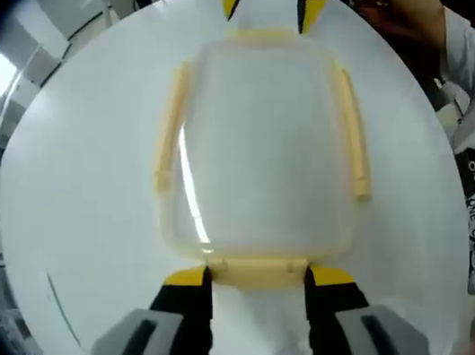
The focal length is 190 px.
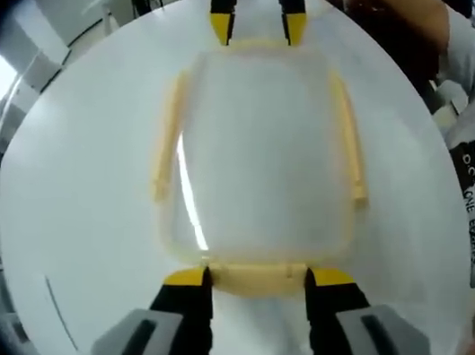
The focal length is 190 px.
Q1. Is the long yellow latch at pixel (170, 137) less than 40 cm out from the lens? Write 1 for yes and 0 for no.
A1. 1

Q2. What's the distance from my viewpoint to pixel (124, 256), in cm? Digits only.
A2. 12.8

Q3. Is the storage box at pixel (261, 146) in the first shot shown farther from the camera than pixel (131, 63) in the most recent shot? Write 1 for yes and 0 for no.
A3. 0

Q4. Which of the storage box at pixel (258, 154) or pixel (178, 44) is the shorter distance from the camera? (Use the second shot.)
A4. storage box at pixel (258, 154)

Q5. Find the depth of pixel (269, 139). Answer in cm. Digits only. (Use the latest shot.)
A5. 13.8

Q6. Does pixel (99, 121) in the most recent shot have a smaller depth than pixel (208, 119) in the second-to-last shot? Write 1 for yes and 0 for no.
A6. 0

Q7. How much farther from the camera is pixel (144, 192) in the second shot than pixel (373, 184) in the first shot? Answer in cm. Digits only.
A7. 2.2

